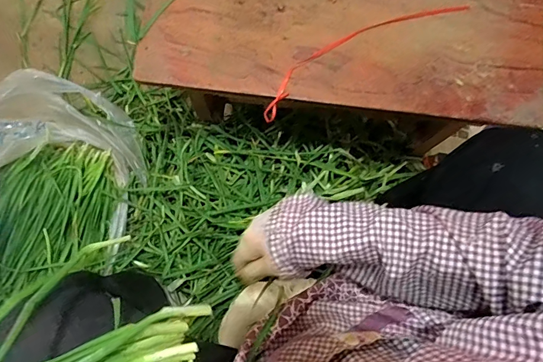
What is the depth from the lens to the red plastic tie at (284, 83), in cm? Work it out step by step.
Edges: (264, 121), (466, 5)
True span across the view ≈ 33.7 cm
Span in pixels = sqrt((466 - 264)^2 + (121 - 5)^2) = 233 px
Focal length ≈ 400 px
Distance from the camera = focal length * true span / span in pixels = 400 * 33.7 / 233 = 57.9 cm
